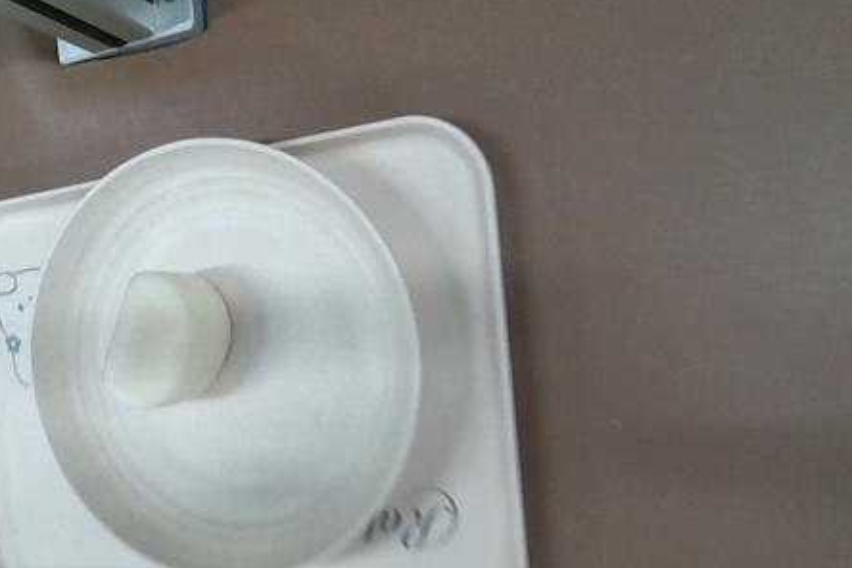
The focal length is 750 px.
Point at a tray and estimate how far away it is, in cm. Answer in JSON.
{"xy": [474, 279], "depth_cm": 30.7}
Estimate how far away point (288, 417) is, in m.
0.34
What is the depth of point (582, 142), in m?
0.29
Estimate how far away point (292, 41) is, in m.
0.33
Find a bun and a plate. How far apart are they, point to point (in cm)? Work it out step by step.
Bun: pixel (171, 338), depth ≈ 31.5 cm
Plate: pixel (331, 451), depth ≈ 33.8 cm
Gap in the image plane ≈ 8.4 cm
Depth gap = 33.8 - 31.5 = 2.3 cm
Total distance = √(gap in the image plane² + depth gap²) = √(8.4² + 2.3²) = 8.7 cm
